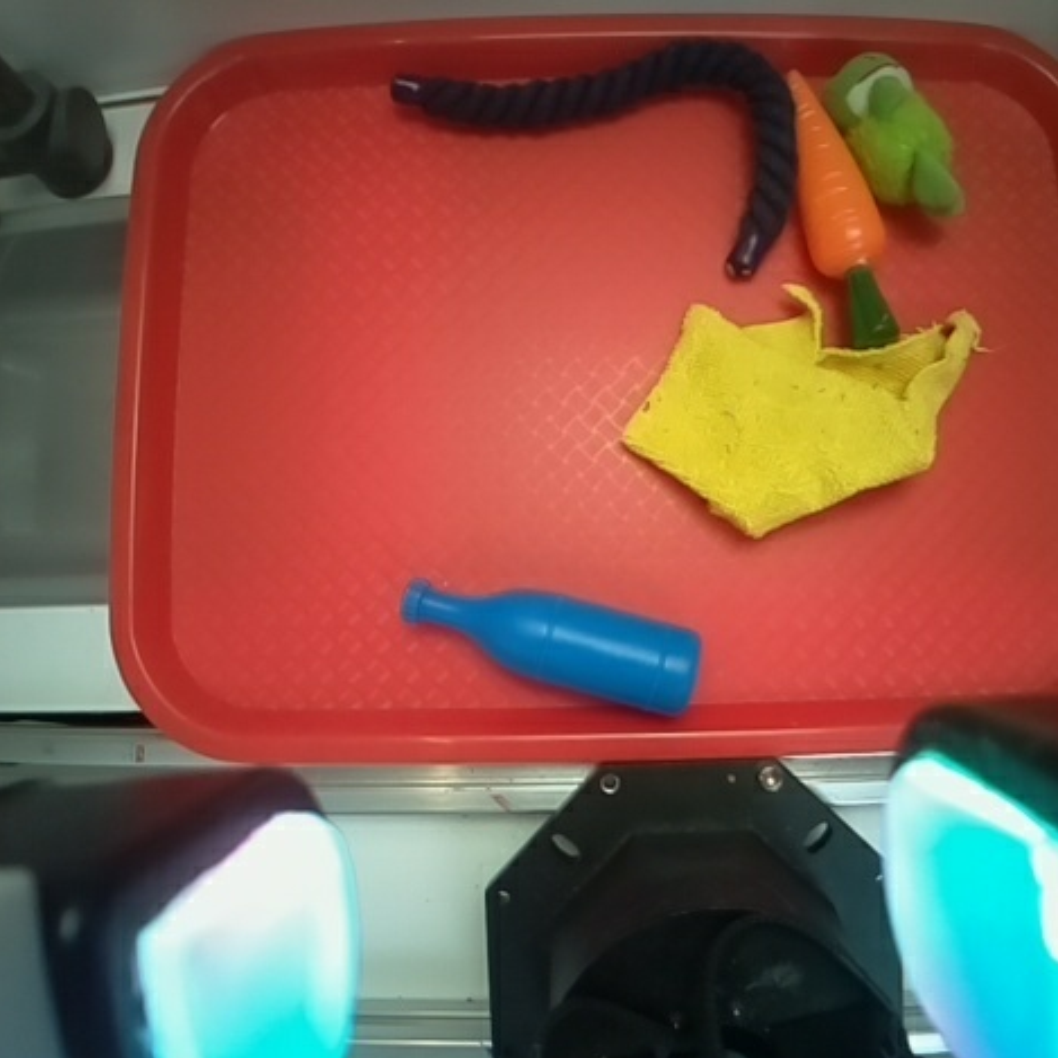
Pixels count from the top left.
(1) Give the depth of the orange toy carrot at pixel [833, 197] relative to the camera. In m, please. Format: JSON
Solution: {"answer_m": 0.282}
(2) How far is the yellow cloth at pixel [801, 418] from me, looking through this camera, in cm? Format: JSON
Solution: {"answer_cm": 26.7}
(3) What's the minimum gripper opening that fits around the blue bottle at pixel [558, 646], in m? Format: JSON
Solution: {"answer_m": 0.033}
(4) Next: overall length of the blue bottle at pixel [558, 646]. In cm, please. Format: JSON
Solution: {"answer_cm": 11.4}
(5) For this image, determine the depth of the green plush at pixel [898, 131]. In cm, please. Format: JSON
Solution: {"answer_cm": 27.8}
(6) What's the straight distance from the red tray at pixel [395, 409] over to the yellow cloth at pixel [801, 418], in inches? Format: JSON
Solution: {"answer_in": 6.2}
